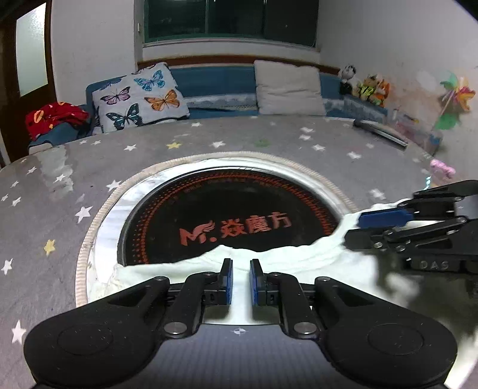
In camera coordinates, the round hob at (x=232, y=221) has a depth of 0.23 m.
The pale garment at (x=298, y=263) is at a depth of 0.18 m.
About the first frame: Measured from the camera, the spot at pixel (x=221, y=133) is 0.40 m away.
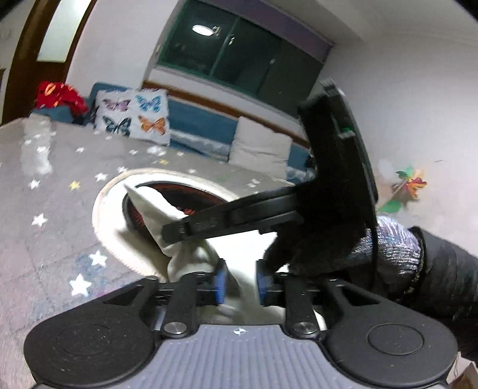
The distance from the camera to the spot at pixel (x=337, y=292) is 0.08 m.
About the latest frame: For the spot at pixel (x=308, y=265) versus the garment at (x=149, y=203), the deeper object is the garment at (x=149, y=203).
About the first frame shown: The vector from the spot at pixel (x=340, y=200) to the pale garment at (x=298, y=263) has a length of 0.12 m.
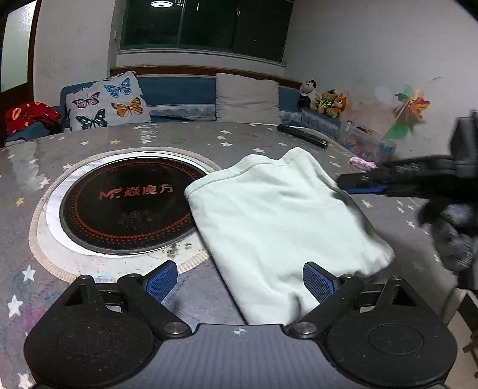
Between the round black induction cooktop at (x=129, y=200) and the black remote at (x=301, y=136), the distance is 0.51 m.
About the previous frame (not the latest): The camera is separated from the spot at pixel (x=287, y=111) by 2.82 m.
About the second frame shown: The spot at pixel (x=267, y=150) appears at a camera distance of 1.98 m.
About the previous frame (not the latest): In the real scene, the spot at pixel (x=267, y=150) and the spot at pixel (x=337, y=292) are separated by 2.00 m, point to point.
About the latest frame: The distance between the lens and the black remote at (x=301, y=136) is 0.61 m.
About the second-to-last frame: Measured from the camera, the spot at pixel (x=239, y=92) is 2.41 m away.
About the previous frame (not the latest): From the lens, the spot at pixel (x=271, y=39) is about 2.22 m away.
